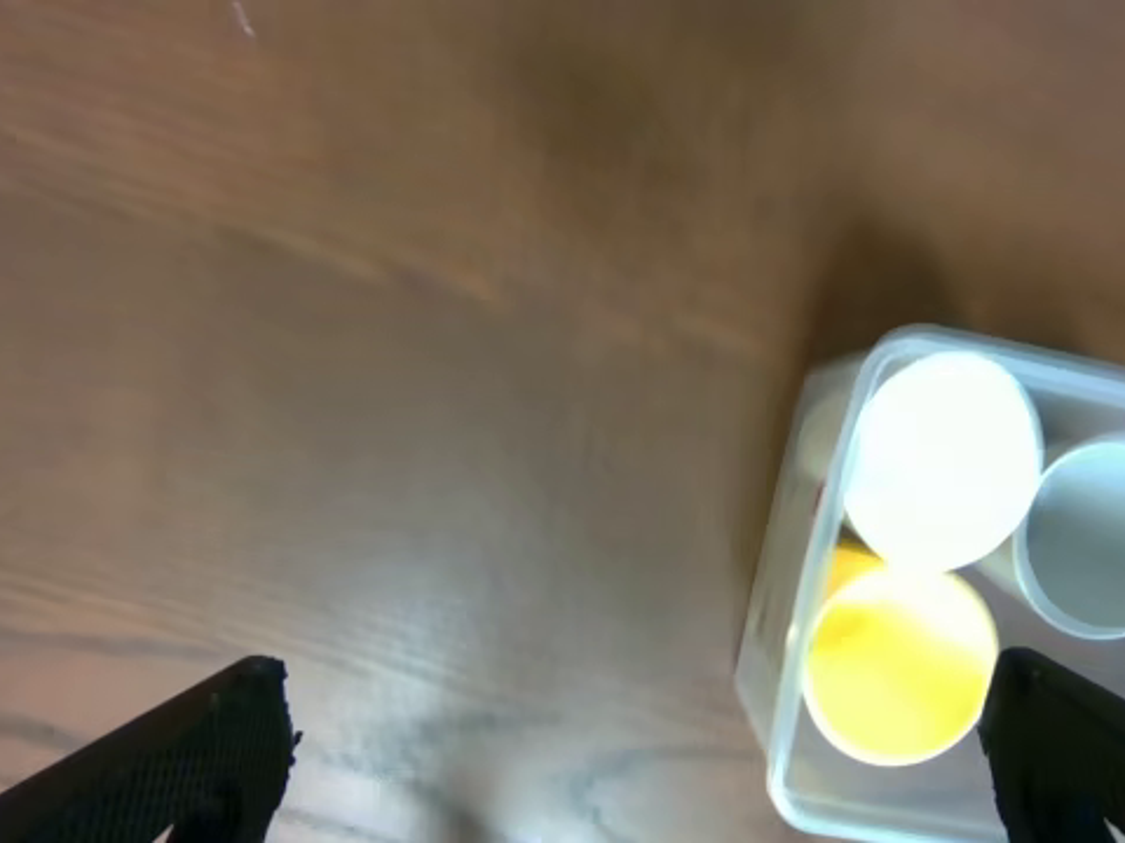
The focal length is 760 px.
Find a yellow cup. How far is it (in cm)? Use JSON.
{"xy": [901, 659], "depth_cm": 30.7}
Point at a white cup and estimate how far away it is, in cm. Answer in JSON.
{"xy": [1102, 560], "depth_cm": 30.5}
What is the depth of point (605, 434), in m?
0.358
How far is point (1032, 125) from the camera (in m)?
0.372
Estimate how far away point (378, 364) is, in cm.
34.5
